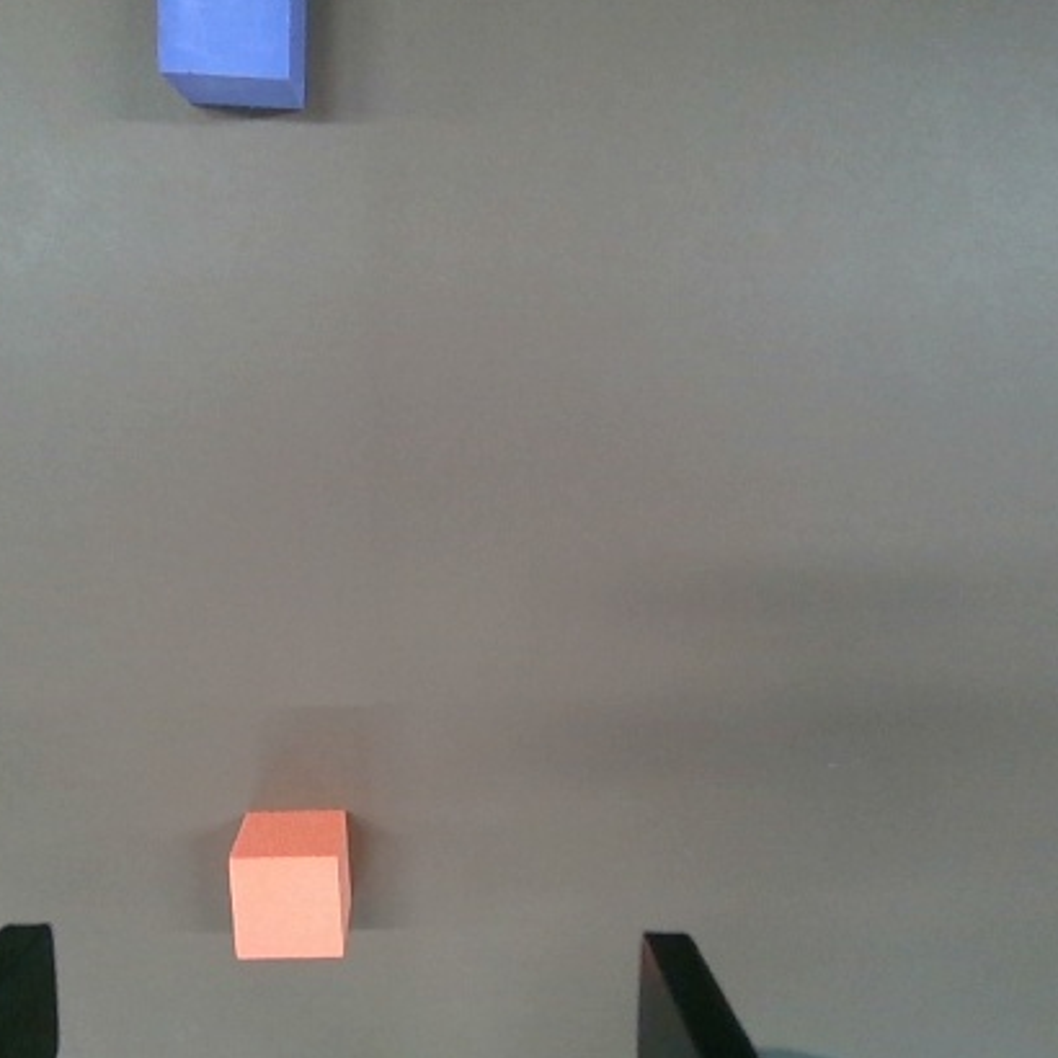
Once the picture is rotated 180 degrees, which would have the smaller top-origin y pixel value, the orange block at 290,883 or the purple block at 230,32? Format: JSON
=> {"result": "the orange block"}
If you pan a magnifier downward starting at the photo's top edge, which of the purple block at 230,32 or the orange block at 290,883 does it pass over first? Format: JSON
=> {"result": "the purple block"}
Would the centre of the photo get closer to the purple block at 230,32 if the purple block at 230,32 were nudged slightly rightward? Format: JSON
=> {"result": "yes"}
